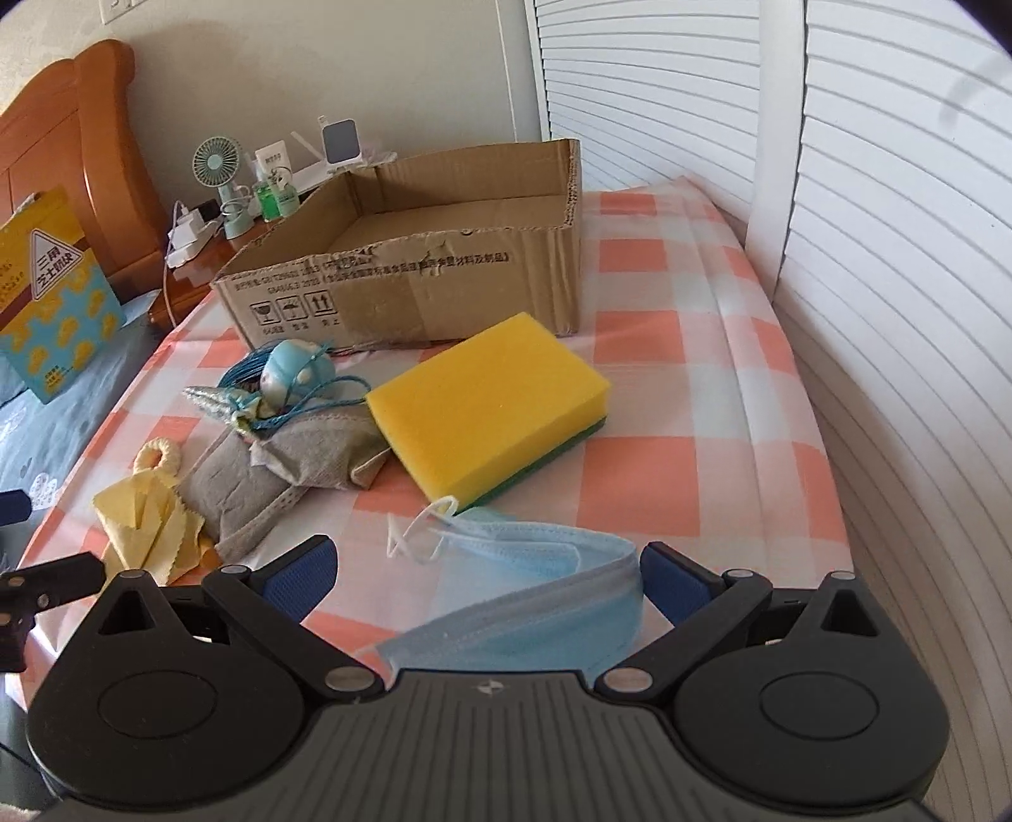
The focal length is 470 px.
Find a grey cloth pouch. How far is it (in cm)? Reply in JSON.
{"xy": [240, 486], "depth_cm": 23.2}
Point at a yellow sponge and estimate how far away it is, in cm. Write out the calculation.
Location: (482, 412)
Edge pixels: (400, 460), (578, 358)
Size in pixels = sqrt((578 - 400)**2 + (460 - 358)**2) = 205 px
True size ~ 9.8 cm
Distance from the camera = focal length * true size / size in pixels = 470 * 9.8 / 205 = 22.5 cm
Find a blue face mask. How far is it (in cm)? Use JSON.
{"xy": [574, 612], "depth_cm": 12.5}
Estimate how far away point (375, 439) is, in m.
0.24
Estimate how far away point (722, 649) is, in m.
0.07
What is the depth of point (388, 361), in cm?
30.8
